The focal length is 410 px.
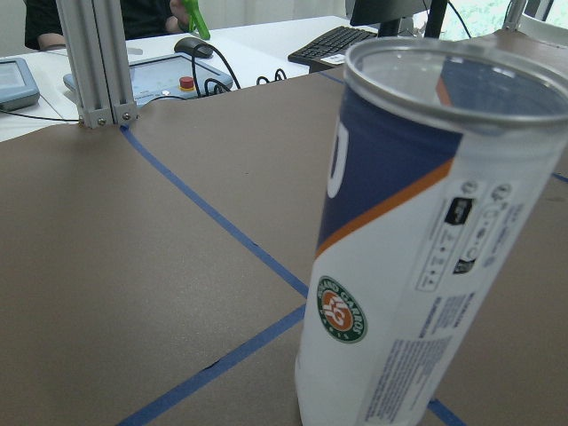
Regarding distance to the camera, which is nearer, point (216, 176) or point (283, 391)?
point (283, 391)

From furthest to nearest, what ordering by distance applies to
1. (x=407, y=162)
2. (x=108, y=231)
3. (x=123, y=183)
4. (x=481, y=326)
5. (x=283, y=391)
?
(x=123, y=183)
(x=108, y=231)
(x=481, y=326)
(x=283, y=391)
(x=407, y=162)

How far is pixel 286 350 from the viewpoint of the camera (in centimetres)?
28.9

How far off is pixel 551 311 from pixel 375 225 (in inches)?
11.34

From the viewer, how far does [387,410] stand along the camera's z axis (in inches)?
7.42

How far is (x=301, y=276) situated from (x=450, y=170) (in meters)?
0.246

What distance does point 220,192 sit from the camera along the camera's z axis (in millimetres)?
438

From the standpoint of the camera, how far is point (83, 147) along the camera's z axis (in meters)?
0.485

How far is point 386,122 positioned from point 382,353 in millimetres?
95

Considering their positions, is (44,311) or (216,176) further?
(216,176)

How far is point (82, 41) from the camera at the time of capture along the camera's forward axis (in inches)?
18.20

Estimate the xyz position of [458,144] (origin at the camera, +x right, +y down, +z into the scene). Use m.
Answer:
(0.046, -0.018, 0.108)

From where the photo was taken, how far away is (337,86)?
0.722 metres

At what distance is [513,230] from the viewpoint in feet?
0.427

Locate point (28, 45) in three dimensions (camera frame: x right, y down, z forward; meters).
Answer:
(-0.848, -0.562, 1.361)

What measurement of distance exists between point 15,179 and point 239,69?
0.738 meters

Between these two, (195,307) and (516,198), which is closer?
(516,198)

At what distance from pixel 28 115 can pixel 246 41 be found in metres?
0.722

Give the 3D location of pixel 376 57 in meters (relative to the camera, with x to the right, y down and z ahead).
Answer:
(0.034, -0.058, 0.153)

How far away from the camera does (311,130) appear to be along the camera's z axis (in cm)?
57.2

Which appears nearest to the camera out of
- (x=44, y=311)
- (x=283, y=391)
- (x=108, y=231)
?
(x=283, y=391)

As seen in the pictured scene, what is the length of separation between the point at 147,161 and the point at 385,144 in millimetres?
400

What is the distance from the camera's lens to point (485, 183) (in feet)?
0.373
